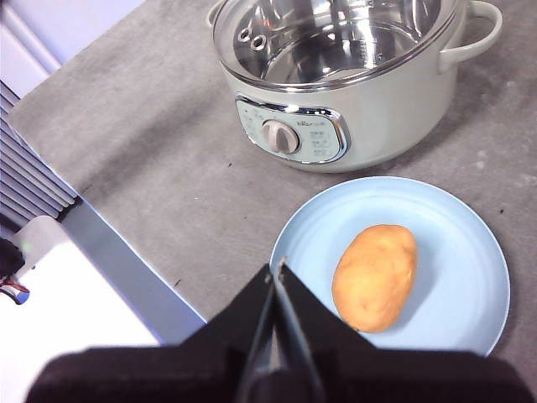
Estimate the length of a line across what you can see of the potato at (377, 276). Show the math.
True span: about 6.0 cm
Edge pixels: (340, 259), (410, 292)
Span in pixels = sqrt((410 - 340)^2 + (292 - 259)^2) = 77 px
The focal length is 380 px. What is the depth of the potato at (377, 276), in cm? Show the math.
Depth = focal length * true span / span in pixels = 380 * 6.0 / 77 = 29.6 cm
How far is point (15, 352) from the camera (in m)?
0.416
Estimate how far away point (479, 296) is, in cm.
31.7
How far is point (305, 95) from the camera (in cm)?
32.0
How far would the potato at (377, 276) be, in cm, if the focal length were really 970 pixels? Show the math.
Depth = focal length * true span / span in pixels = 970 * 6.0 / 77 = 75.6 cm
